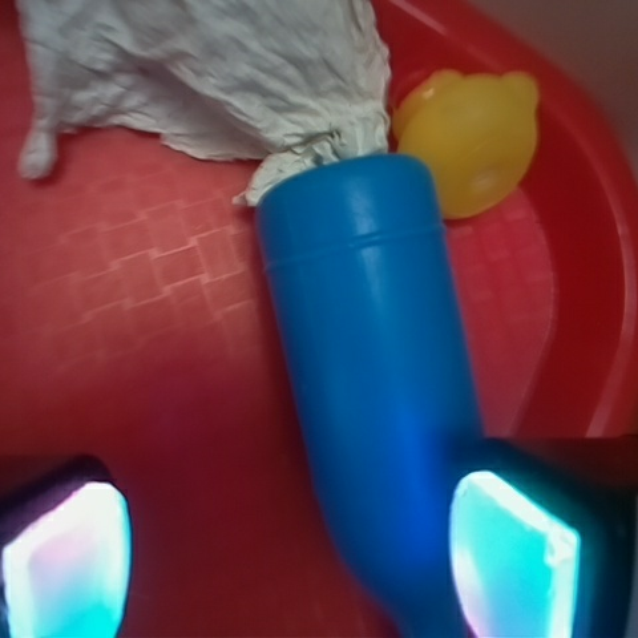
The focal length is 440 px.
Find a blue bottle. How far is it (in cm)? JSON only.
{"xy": [352, 233], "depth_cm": 6.7}
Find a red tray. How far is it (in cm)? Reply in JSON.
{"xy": [83, 311], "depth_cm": 8.8}
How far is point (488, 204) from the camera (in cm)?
9.3
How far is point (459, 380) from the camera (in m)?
0.073
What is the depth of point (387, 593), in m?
0.074
